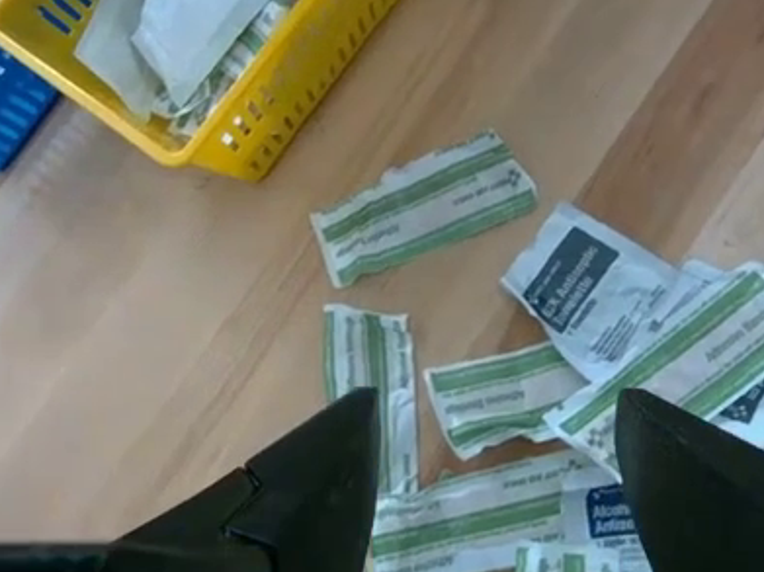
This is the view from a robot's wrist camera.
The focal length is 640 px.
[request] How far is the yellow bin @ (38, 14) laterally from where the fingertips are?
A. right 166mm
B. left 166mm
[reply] B
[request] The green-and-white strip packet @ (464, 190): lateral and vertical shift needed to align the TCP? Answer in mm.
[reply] Left 2mm, then up 17mm
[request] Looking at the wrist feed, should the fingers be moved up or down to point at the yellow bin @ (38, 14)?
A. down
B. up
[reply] B
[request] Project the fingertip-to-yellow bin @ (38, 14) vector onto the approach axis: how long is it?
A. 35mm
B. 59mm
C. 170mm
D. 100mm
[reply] C
